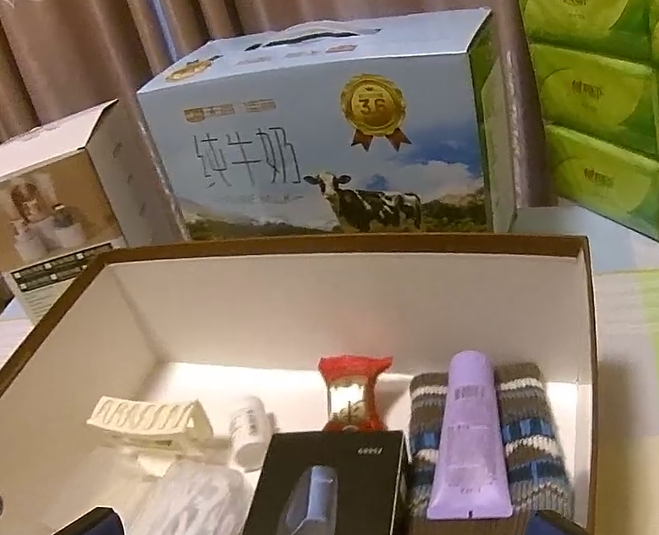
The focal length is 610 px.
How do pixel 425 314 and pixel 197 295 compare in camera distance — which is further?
pixel 197 295

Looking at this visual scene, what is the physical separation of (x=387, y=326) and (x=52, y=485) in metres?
0.26

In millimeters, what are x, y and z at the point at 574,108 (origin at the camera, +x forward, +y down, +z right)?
(498, -146, 212)

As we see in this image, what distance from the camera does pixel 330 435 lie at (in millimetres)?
338

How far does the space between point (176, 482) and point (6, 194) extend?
0.29m

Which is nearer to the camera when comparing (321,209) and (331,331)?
(331,331)

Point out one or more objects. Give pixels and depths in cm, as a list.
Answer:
- black shaver box (318, 531): 28.7 cm
- small white bottle (250, 430): 38.3 cm
- white hair clip (150, 417): 38.9 cm
- striped knit pouch (528, 448): 32.1 cm
- purple tube (466, 448): 32.1 cm
- milk carton case (327, 144): 45.2 cm

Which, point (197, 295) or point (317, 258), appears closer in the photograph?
point (317, 258)

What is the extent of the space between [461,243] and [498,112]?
15.6 cm

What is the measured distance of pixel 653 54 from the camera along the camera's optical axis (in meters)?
0.39

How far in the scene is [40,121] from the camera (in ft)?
4.70

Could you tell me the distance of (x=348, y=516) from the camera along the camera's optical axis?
291 mm

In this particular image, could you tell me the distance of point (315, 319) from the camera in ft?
1.37

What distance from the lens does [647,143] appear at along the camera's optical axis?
446mm

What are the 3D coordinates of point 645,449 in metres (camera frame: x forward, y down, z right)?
(0.328, 0.105, 0.195)

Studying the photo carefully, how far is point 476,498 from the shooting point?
0.30m

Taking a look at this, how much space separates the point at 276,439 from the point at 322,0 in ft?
3.71

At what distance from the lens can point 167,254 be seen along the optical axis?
1.390ft
